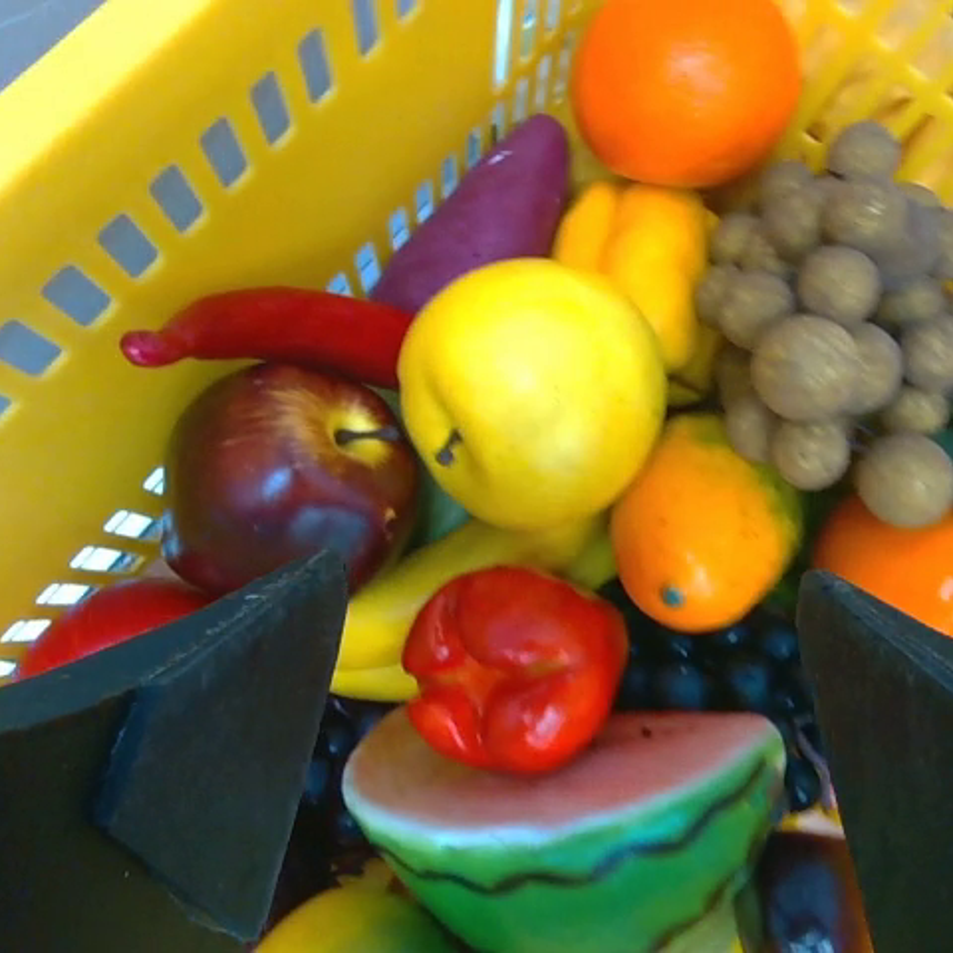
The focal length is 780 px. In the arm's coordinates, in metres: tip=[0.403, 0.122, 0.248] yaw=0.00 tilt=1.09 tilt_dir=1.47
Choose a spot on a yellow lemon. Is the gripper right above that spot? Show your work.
Yellow lemon: pixel (533, 388)
Where the gripper would land: (525, 599)
Offset right in the image ≈ -0.003 m
Offset up in the image ≈ 0.054 m
Image right, in the arm's axes = (cos(yaw), sin(yaw)) = (cos(0.00), sin(0.00)) = (1.000, 0.000)
Image up, in the arm's axes = (-sin(yaw), cos(yaw)) = (0.000, 1.000)
Move = offset right × image right + offset up × image up = -0.003 × (1.000, 0.000) + 0.054 × (0.000, 1.000) = (-0.003, 0.054) m
Goal = tip + move = (0.403, 0.122) + (-0.003, 0.054) = (0.400, 0.176) m
Length of the move = √((-0.003)² + 0.054²) = 0.054 m
Lined up (within 0.02 m)? 0.054 ≥ 0.02, so no
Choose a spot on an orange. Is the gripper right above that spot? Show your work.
Orange: pixel (685, 84)
Where the gripper would land: (525, 599)
Offset right in the image ≈ 0.042 m
Offset up in the image ≈ 0.158 m
Image right, in the arm's axes = (cos(yaw), sin(yaw)) = (cos(0.00), sin(0.00)) = (1.000, 0.000)
Image up, in the arm's axes = (-sin(yaw), cos(yaw)) = (0.000, 1.000)
Move = offset right × image right + offset up × image up = 0.042 × (1.000, 0.000) + 0.158 × (0.000, 1.000) = (0.042, 0.158) m
Goal = tip + move = (0.403, 0.122) + (0.042, 0.158) = (0.445, 0.280) m
Length of the move = √(0.042² + 0.158²) = 0.163 m
Lined up (within 0.02 m)? 0.163 ≥ 0.02, so no
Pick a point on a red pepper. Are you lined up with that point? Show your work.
Red pepper: pixel (515, 666)
Where the gripper would land: (525, 599)
Offset right in the image ≈ -0.003 m
Offset up in the image ≈ -0.018 m
Image right, in the arm's axes = (cos(yaw), sin(yaw)) = (cos(0.00), sin(0.00)) = (1.000, 0.000)
Image up, in the arm's axes = (-sin(yaw), cos(yaw)) = (0.000, 1.000)
Move = offset right × image right + offset up × image up = -0.003 × (1.000, 0.000) + (-0.018) × (0.000, 1.000) = (-0.003, -0.018) m
Goal = tip + move = (0.403, 0.122) + (-0.003, -0.018) = (0.400, 0.104) m
Length of the move = √((-0.003)² + (-0.018)²) = 0.018 m
Lined up (within 0.02 m)? 0.018 < 0.02, so yes
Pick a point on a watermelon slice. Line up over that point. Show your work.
Watermelon slice: pixel (582, 824)
Where the gripper would land: (525, 599)
Offset right in the image ≈ 0.015 m
Offset up in the image ≈ -0.057 m
Image right, in the arm's axes = (cos(yaw), sin(yaw)) = (cos(0.00), sin(0.00)) = (1.000, 0.000)
Image up, in the arm's axes = (-sin(yaw), cos(yaw)) = (0.000, 1.000)
Move = offset right × image right + offset up × image up = 0.015 × (1.000, 0.000) + (-0.057) × (0.000, 1.000) = (0.015, -0.057) m
Goal = tip + move = (0.403, 0.122) + (0.015, -0.057) = (0.418, 0.065) m
Length of the move = √(0.015² + (-0.057)²) = 0.059 m
Already lined up (within 0.02 m)? 0.059 ≥ 0.02, so no
